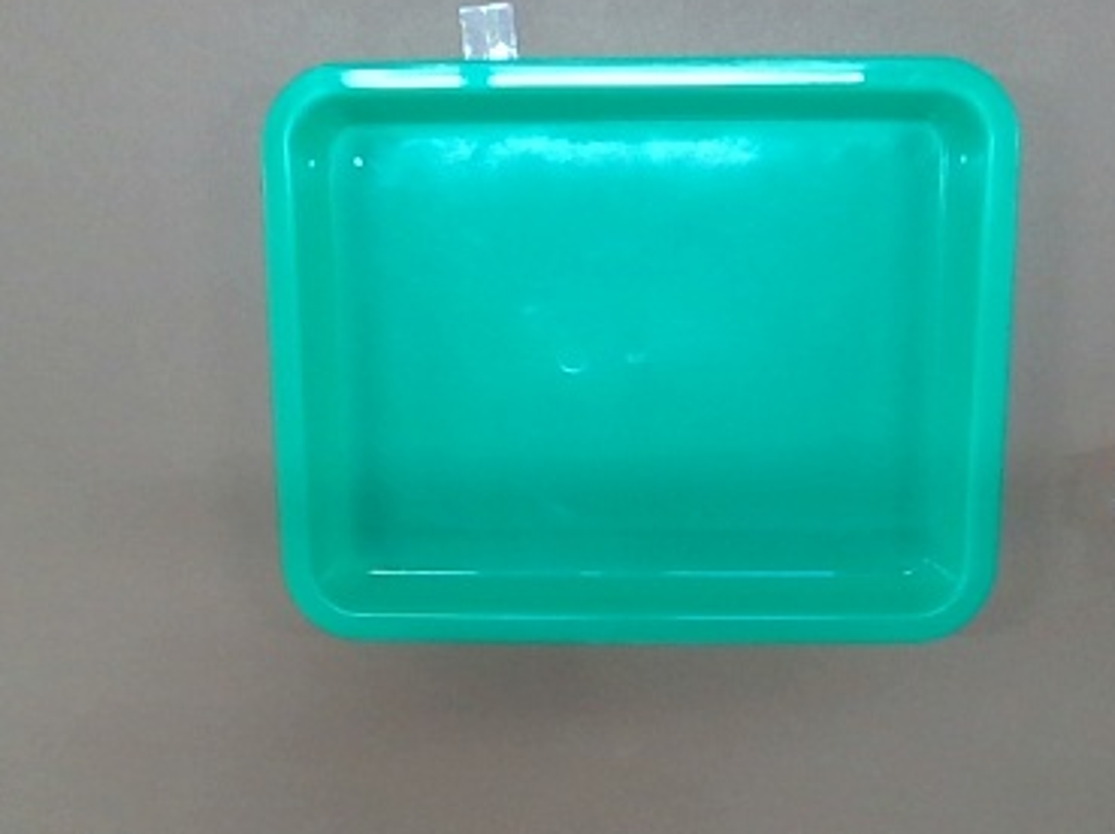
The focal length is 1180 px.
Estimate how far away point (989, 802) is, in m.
0.589
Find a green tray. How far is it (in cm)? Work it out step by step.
Location: (648, 336)
Opposite edges: (273, 349), (1007, 349)
Size in pixels = 1007 - 273 = 734 px
True size ≈ 32.6 cm
Distance from the camera = focal length · true size / size in pixels = 1180 · 32.6 / 734 = 52.4 cm
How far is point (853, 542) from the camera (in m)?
0.566
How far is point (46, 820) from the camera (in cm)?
60.5
